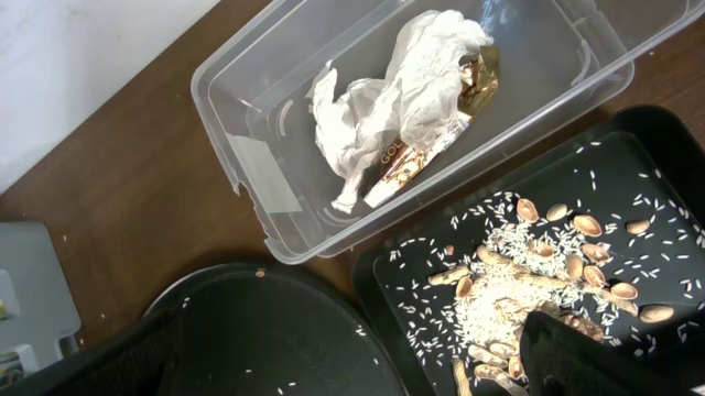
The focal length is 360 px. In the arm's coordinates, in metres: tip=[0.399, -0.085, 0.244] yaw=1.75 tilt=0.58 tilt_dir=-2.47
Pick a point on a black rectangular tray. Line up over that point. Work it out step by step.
Black rectangular tray: pixel (642, 143)
Spot straight below the gripper: (430, 255)
Gap right in the picture: about 0.169 m
Gap up in the picture: about 0.092 m
Picture right, in the arm's axes = (cos(yaw), sin(yaw)) = (cos(1.75), sin(1.75)) = (-0.178, 0.984)
Picture up, in the arm's axes = (-sin(yaw), cos(yaw)) = (-0.984, -0.178)
Move = gap right * picture right + gap up * picture up = 0.169 * (-0.178, 0.984) + 0.092 * (-0.984, -0.178) = (-0.121, 0.150) m
Target = tip + move = (0.399, -0.085) + (-0.121, 0.150) = (0.278, 0.065) m
Distance to move = sqrt((-0.121)^2 + 0.150^2) = 0.193 m
Lined up already (within 0.02 m)? 0.193 >= 0.02, so no
